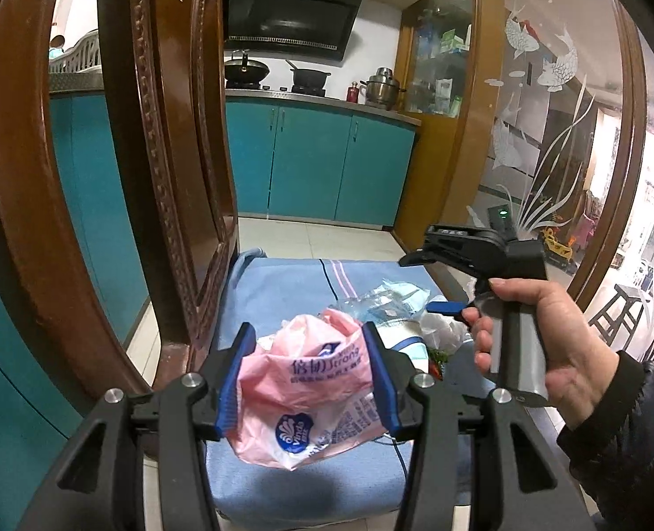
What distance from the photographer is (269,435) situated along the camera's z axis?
0.090 meters

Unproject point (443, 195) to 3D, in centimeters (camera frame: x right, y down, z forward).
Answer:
(60.5, -35.9, 129.0)

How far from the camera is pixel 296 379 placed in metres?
0.092

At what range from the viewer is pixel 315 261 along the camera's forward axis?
0.528 meters

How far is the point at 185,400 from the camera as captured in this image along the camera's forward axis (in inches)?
2.44

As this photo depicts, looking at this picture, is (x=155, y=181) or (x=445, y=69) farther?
(x=445, y=69)

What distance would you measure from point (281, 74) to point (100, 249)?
1.600 meters

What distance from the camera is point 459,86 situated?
3.611 feet

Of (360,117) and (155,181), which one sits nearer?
(155,181)

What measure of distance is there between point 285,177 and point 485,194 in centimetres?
108.2

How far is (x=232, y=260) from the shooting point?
451 millimetres

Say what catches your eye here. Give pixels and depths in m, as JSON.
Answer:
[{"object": "blue-clothed table", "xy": [282, 282], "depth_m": 0.460}, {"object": "crumpled pink plastic bag", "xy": [304, 375], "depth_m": 0.092}]

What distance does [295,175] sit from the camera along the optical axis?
1.532 meters

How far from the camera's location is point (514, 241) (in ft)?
0.682

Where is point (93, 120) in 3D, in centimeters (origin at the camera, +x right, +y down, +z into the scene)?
(-51.0, -32.5, 36.7)

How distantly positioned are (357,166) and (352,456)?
1555mm

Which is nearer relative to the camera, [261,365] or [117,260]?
[261,365]

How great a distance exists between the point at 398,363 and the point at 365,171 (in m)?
1.627
